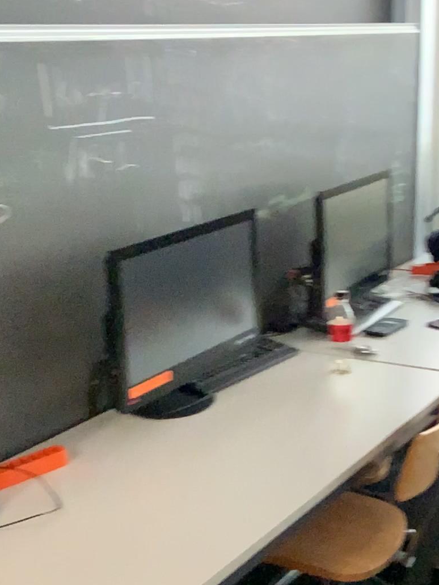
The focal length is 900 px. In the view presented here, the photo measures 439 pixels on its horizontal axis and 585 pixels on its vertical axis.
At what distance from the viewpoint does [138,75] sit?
92.3 inches

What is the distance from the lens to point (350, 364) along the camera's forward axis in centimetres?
261

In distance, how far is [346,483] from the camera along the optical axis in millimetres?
2413

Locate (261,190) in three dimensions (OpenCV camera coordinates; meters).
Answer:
(0.13, -0.32, 2.85)

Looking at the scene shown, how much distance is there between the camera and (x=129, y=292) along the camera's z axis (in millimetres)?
2085

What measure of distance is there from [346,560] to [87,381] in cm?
78

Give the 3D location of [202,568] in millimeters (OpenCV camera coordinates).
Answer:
(-31, 483, 1552)

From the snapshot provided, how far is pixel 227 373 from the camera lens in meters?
2.52

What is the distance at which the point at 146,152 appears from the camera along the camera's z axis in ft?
7.86

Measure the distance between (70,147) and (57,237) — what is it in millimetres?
213

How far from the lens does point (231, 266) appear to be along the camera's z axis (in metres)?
2.37

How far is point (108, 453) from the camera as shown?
6.79 feet

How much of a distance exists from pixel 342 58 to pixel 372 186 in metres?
0.50

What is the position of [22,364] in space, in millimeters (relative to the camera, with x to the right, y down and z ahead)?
(-462, 169, 2111)

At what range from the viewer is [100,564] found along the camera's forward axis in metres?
1.59
